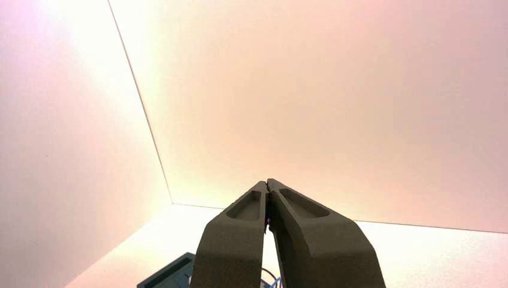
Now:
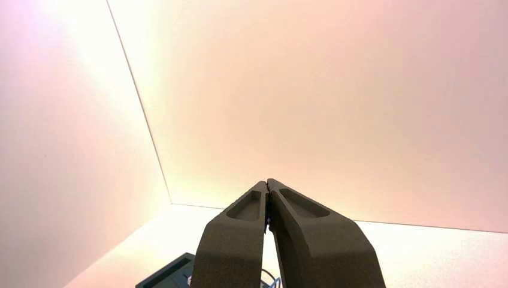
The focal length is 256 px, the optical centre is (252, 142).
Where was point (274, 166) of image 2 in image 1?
[275, 166]
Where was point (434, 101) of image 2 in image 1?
[435, 101]
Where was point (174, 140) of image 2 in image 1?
[174, 139]
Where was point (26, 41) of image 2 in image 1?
[26, 40]
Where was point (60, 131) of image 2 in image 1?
[60, 131]
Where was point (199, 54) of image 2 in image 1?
[200, 54]
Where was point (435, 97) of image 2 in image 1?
[436, 98]
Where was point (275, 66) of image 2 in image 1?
[276, 67]
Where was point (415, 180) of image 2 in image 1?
[416, 181]
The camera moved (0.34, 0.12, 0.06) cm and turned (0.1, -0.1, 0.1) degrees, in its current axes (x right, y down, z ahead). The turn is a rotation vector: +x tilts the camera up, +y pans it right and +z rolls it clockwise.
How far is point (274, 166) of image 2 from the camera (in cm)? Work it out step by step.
In image 1: (275, 166)
Lens distortion: small
Without the rotation = (275, 166) rotated by (-0.1, 0.1, -0.1) degrees = (275, 166)
Shift in x = 275 - 274 = 1 px, too small to triangulate
Depth by eye ≈ 74.5 cm
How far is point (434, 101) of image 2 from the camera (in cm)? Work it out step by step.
In image 1: (435, 101)
Lens distortion: small
Without the rotation = (435, 101) rotated by (-0.1, 0.1, -0.1) degrees = (436, 101)
Shift in x = 436 - 434 = 2 px, too small to triangulate
Depth by eye ≈ 51.5 cm
